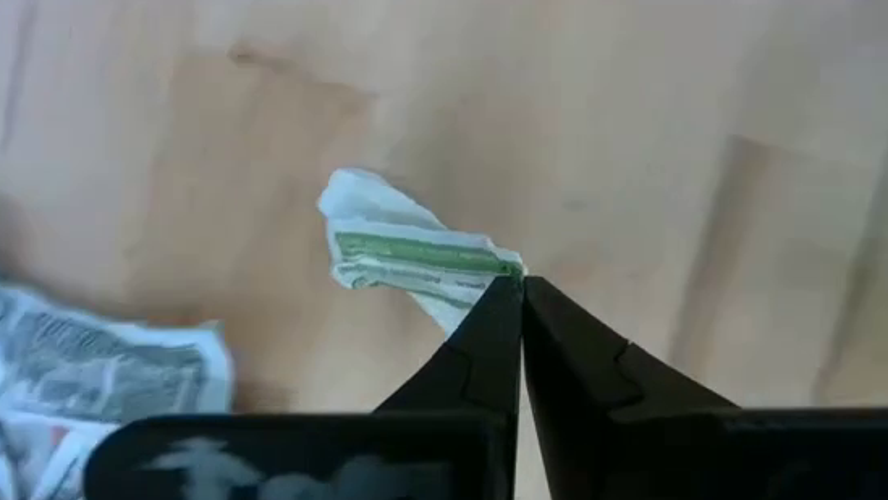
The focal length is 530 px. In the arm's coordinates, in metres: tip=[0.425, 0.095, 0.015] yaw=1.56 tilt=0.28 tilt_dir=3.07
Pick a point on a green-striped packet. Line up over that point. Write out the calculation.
Green-striped packet: at (405, 258)
Where the gripper would land: (521, 283)
Error right in the image ≈ -0.028 m
Error up in the image ≈ 0.008 m
Image right, in the arm's axes = (cos(yaw), sin(yaw)) = (cos(1.56), sin(1.56)) = (0.011, 1.000)
Image up, in the arm's axes = (-sin(yaw), cos(yaw)) = (-1.000, 0.011)
Move = error right * image right + error up * image up = -0.028 * (0.011, 1.000) + 0.008 * (-1.000, 0.011) = (-0.008, -0.028) m
Goal = tip + move = (0.425, 0.095) + (-0.008, -0.028) = (0.417, 0.067) m
Length of the move = sqrt((-0.008)^2 + (-0.028)^2) = 0.029 m
Already lined up (within 0.02 m)? 0.029 >= 0.02, so no
